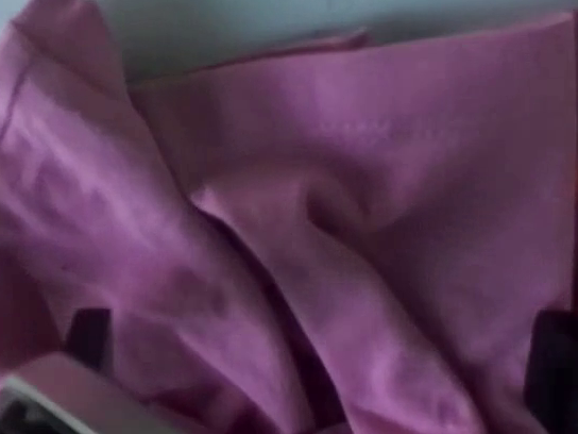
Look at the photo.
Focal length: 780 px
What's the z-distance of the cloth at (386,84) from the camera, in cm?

About 14 centimetres.

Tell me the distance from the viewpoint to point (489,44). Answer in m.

Maybe 0.14 metres.

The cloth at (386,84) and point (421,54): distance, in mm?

Close to 8 millimetres.

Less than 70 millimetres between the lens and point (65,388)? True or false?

false

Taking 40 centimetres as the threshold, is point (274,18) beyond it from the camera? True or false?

false

